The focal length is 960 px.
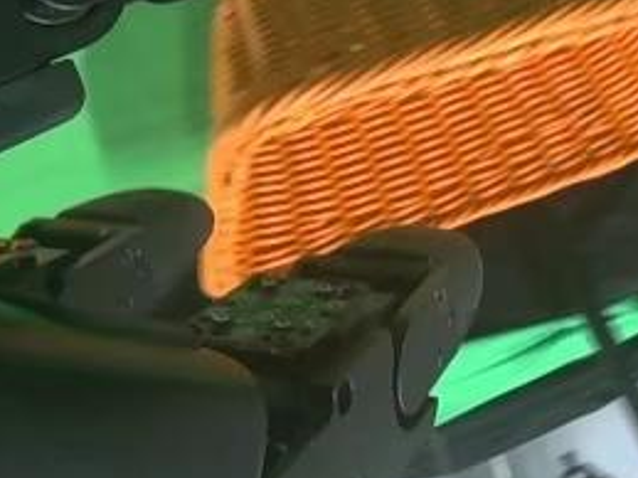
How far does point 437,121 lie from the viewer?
1.572ft

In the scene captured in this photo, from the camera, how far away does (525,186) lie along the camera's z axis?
0.492 metres

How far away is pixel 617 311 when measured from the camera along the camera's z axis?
983mm

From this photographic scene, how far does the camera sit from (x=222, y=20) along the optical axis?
0.362 m

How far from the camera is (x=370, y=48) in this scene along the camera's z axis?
322 millimetres

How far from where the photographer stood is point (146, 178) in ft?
1.596

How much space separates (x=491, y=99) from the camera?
49.0 centimetres

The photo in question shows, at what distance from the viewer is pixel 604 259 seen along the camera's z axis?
0.962m

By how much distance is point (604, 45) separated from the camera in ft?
1.672
